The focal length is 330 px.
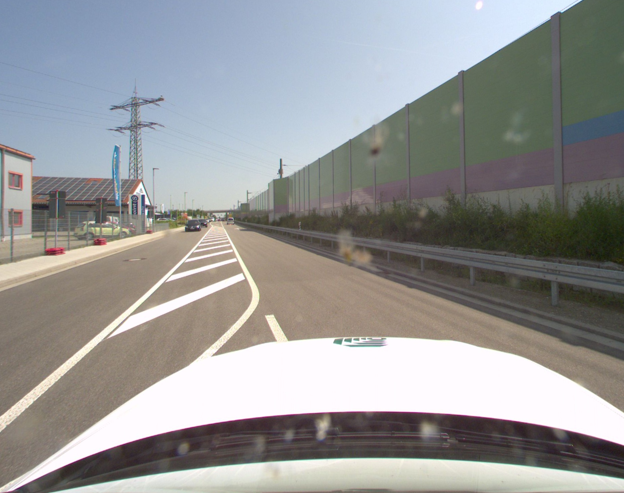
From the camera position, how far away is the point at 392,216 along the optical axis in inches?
562

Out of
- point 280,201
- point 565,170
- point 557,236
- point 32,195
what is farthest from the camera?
point 280,201

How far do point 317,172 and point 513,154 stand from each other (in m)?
21.8

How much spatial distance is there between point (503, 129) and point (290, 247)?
1213cm

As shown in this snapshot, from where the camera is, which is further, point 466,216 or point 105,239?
point 105,239

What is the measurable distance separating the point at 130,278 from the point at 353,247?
9034 mm

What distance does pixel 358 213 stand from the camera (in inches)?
746

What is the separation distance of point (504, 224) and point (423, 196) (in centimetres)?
560

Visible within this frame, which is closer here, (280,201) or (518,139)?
(518,139)

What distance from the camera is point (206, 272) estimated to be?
1002 cm

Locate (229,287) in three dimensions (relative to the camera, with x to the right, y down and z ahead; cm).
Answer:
(-178, 88, 776)

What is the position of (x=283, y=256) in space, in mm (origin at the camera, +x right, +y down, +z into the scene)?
(-1055, 355, 13770)

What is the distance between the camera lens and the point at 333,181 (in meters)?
25.6

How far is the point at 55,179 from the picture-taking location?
196ft

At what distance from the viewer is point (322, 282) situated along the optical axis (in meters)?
8.11

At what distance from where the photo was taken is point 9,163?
29.7 meters

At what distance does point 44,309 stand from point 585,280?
9.48 metres

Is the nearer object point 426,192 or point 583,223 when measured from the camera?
point 583,223

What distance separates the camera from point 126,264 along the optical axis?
1344cm

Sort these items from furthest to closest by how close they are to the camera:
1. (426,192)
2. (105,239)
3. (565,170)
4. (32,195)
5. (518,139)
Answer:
(32,195), (105,239), (426,192), (518,139), (565,170)

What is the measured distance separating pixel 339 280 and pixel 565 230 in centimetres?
534

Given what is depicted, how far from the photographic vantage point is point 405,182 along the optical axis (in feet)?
50.1

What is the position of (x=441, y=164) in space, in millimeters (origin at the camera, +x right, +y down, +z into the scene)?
(5359, -3300, 12543)
